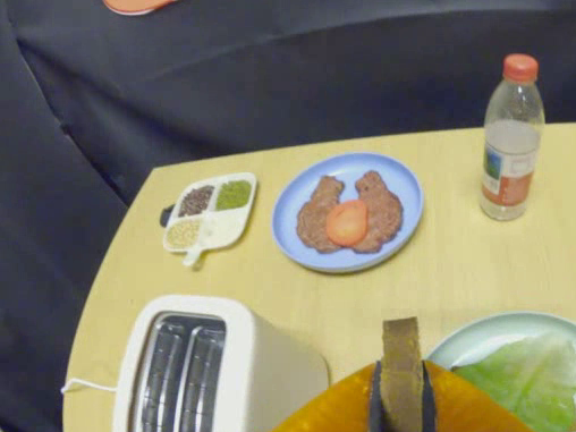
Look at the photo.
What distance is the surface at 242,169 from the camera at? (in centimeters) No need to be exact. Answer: 66 centimeters.
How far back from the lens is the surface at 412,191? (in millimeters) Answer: 463 millimeters.
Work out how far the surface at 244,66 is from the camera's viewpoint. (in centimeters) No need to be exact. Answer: 66 centimeters.
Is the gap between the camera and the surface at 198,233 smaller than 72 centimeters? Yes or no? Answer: Yes.
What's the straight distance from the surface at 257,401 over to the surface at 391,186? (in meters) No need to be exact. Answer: 0.38 meters.
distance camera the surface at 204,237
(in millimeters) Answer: 536 millimeters.
